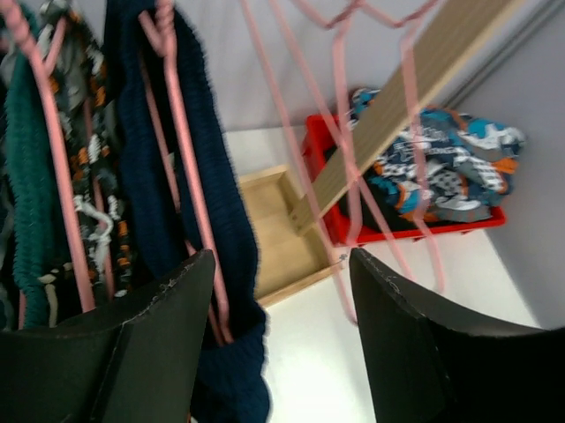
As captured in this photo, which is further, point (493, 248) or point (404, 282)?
point (493, 248)

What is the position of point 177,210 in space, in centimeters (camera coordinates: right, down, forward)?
(-7.9, -0.3, 25.2)

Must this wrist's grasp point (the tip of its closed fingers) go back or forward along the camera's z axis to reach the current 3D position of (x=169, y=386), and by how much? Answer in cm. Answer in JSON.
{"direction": "back", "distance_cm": 5.5}

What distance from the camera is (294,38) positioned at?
1.868 feet

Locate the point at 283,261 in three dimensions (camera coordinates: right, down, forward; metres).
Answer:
(-0.003, 0.089, 0.654)

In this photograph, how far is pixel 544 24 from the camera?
0.723m

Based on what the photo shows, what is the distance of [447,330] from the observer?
6.3 centimetres

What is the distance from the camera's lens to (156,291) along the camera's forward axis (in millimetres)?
95

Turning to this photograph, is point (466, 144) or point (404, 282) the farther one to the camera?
point (466, 144)

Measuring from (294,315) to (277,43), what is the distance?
0.474 metres

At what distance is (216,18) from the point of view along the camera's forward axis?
49.6cm

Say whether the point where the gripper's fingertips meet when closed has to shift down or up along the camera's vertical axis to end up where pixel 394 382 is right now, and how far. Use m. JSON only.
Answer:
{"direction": "down", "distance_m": 0.028}

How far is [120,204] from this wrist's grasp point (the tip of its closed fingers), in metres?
0.148

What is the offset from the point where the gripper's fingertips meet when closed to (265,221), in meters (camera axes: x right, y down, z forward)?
(-0.038, -0.003, 0.529)

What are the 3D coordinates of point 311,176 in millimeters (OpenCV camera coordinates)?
(56, -82, 754)

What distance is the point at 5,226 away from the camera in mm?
205

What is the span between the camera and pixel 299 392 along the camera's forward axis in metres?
0.575

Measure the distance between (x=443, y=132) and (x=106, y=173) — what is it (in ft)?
2.274

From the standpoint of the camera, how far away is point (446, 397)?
0.065 m

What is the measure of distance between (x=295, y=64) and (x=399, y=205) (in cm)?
36.0

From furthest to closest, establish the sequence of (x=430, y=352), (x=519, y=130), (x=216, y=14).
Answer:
(x=519, y=130)
(x=216, y=14)
(x=430, y=352)

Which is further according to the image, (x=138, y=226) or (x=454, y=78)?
(x=454, y=78)

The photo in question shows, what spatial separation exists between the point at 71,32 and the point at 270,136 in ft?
1.819

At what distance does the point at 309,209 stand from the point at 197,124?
1.242ft

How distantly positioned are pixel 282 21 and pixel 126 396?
1.887 ft

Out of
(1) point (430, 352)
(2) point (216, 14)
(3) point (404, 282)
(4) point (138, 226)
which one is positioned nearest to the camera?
(1) point (430, 352)

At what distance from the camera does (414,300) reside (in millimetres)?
90
